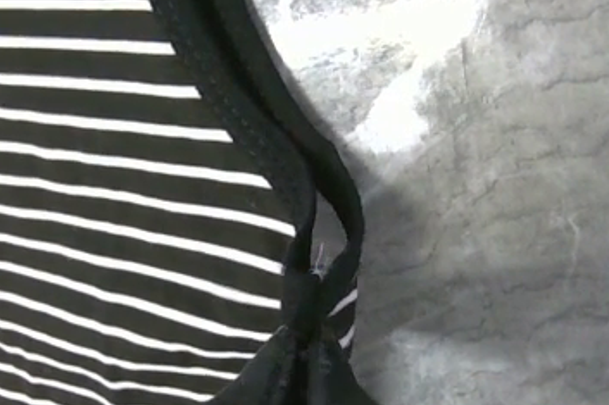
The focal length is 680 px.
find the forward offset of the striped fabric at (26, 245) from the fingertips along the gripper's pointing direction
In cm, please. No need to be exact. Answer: I'd say 5 cm.
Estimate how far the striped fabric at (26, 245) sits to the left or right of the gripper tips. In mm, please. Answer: It comes to 82 mm to the left.
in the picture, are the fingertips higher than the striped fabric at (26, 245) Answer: No.
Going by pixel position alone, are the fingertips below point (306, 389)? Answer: No.
